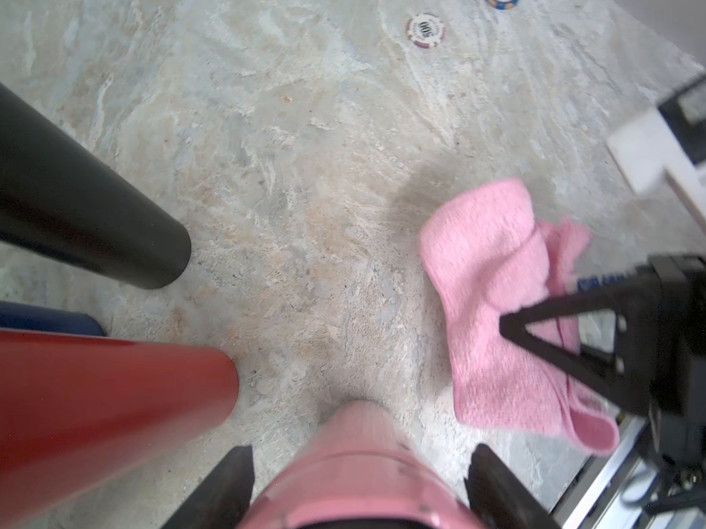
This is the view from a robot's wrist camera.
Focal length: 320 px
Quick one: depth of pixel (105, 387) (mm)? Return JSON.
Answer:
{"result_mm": 126}
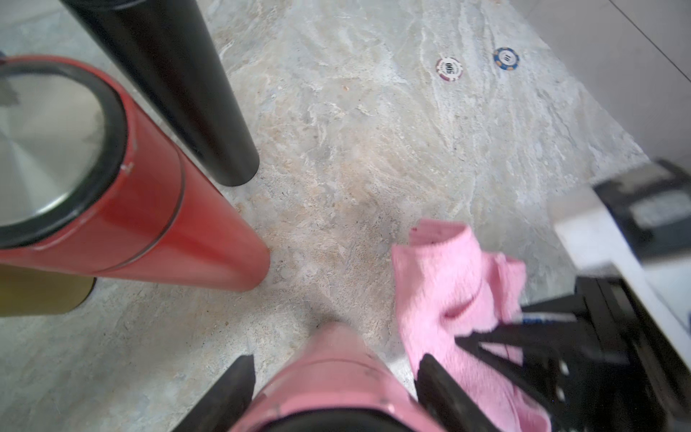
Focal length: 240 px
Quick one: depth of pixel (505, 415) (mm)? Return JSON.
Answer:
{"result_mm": 188}
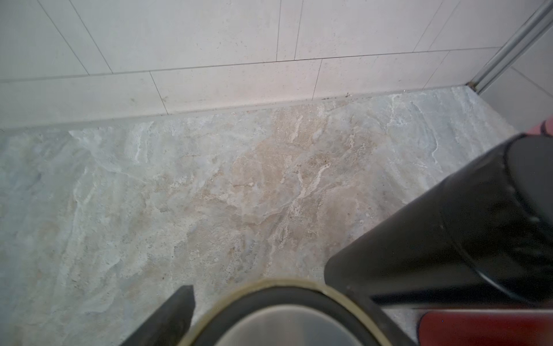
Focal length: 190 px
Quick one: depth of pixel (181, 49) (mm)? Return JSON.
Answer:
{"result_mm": 326}
